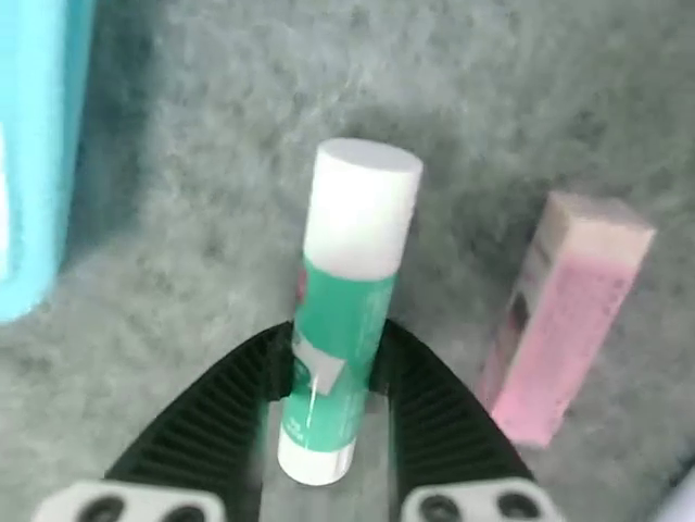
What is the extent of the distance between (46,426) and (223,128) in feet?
0.366

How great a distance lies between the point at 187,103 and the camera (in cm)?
10.3

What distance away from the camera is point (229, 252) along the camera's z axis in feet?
0.390

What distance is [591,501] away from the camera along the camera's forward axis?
0.153 meters

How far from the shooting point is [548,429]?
119mm

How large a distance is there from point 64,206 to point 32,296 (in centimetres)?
2.1

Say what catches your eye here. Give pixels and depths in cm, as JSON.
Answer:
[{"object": "pink eraser", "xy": [564, 317], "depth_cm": 10.4}]

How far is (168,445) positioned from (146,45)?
3.02 inches

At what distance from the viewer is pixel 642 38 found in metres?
0.093

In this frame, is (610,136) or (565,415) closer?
(610,136)

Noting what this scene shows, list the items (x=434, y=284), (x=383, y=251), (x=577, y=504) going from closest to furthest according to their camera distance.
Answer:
(x=383, y=251), (x=434, y=284), (x=577, y=504)

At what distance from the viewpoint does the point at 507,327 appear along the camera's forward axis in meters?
0.119

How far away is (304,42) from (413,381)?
0.073 meters

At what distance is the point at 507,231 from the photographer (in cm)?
11.3

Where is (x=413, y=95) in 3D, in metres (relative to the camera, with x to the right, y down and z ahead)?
(0.011, -0.034, 0.100)

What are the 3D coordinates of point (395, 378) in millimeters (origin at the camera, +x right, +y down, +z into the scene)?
(8, 26, 108)

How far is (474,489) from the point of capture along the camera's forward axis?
0.076 meters

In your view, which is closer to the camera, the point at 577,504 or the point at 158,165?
the point at 158,165
